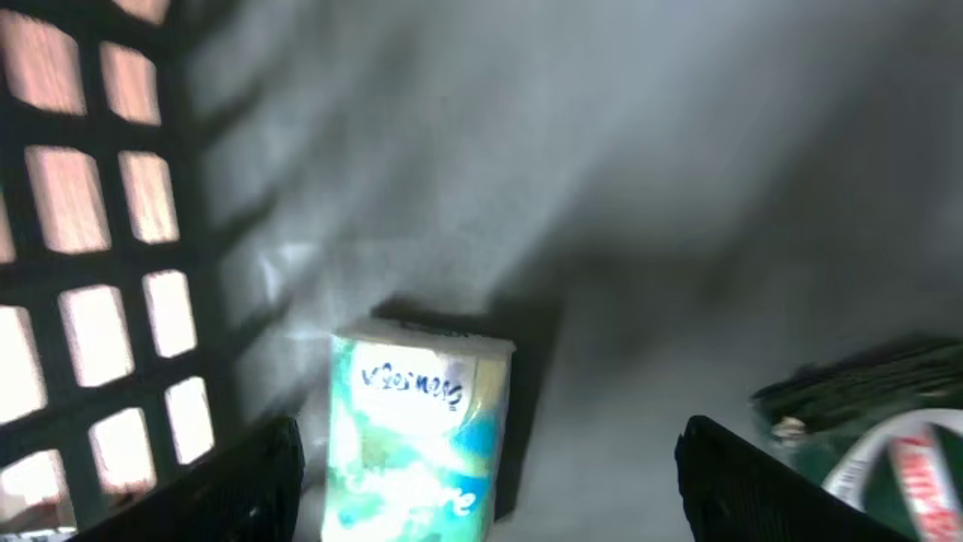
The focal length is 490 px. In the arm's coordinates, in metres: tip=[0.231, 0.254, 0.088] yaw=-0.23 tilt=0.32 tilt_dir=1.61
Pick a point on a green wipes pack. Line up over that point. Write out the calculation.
Green wipes pack: at (419, 378)
Where the gripper would land: (496, 366)
Error right in the picture ≈ -0.022 m
Error up in the picture ≈ -0.003 m
Picture right, in the arm's axes = (cos(yaw), sin(yaw)) = (cos(-0.23), sin(-0.23)) = (0.974, -0.228)
Picture up, in the arm's axes = (-sin(yaw), cos(yaw)) = (0.228, 0.974)
Move = error right * picture right + error up * picture up = -0.022 * (0.974, -0.228) + (-0.003) * (0.228, 0.974) = (-0.022, 0.002) m
Target = tip + move = (0.231, 0.254) + (-0.022, 0.002) = (0.209, 0.256) m
Length of the move = sqrt((-0.022)^2 + 0.002^2) = 0.022 m
Lined up before moving (within 0.02 m)? 0.022 >= 0.02, so no
